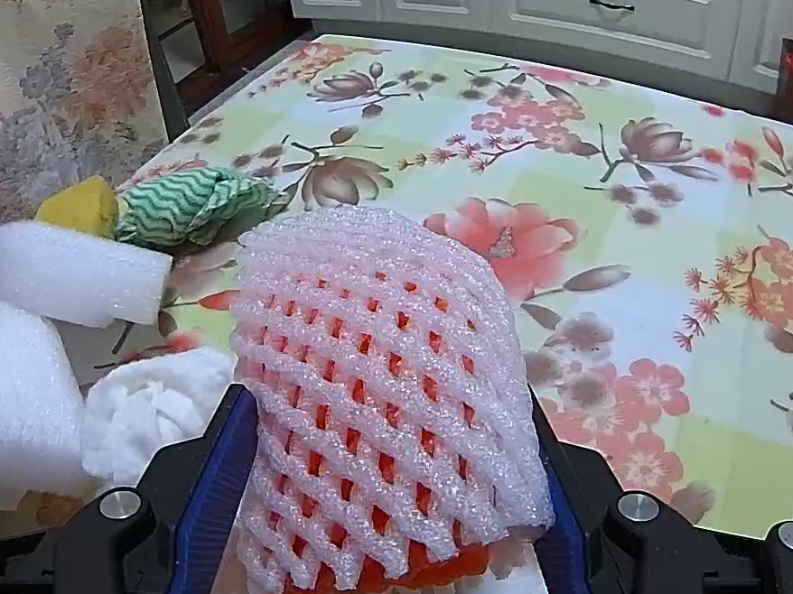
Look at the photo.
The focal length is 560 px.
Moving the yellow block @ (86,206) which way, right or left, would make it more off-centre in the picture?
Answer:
left
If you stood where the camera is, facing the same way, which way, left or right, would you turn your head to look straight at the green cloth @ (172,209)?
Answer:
left
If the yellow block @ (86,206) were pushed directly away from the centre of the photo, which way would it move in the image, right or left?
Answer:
left
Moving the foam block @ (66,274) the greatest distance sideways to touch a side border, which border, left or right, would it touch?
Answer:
right
